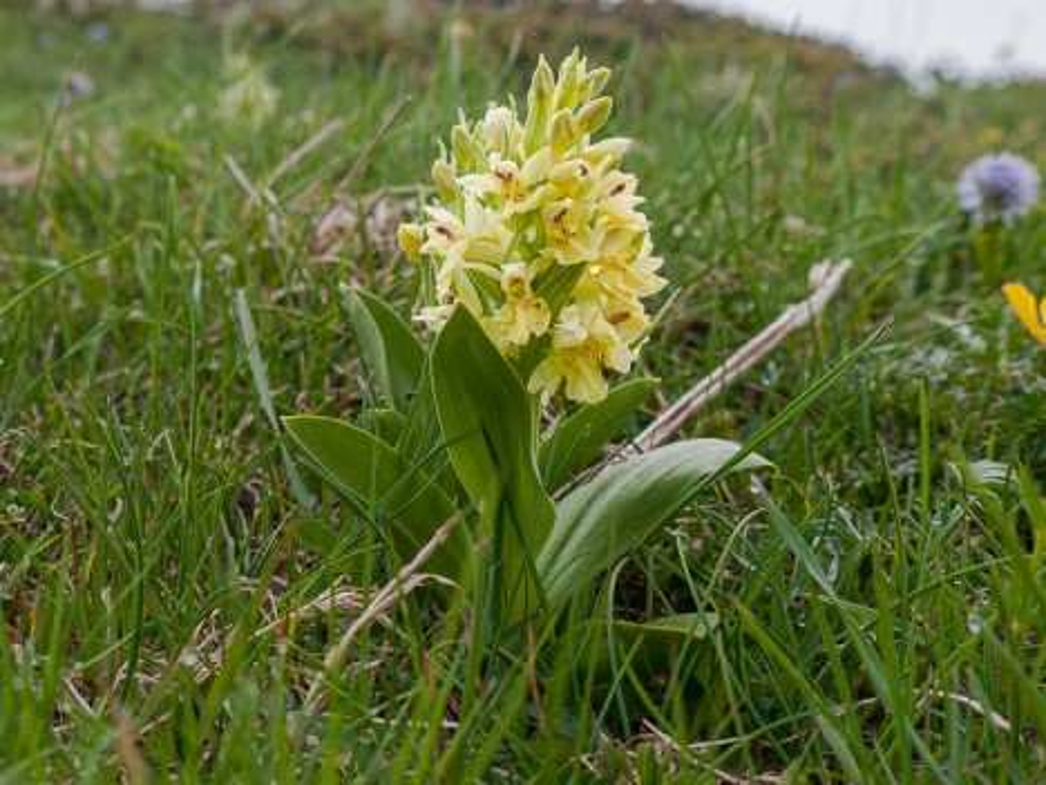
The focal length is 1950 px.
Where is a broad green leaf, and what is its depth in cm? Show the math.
Pixel: (492, 450)
Edge pixels: (457, 309), (535, 609)
Apparent size = √((535 − 457)² + (609 − 309)²) = 310 px
Physical size ≈ 7.5 cm
Depth = focal length × physical size / apparent size = 1950 × 7.5 / 310 = 47.2 cm
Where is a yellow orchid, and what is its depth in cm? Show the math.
Pixel: (541, 231)
Edge pixels: (541, 61), (568, 396)
Apparent size = √((568 − 541)² + (396 − 61)²) = 336 px
Physical size ≈ 8.1 cm
Depth = focal length × physical size / apparent size = 1950 × 8.1 / 336 = 47.0 cm
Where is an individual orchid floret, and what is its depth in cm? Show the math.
Pixel: (521, 307)
Edge pixels: (515, 265), (526, 341)
Apparent size = √((526 − 515)² + (341 − 265)²) = 77 px
Physical size ≈ 1.8 cm
Depth = focal length × physical size / apparent size = 1950 × 1.8 / 77 = 45.6 cm
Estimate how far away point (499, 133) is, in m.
0.478
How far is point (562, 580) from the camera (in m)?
0.485
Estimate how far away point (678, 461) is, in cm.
48.3
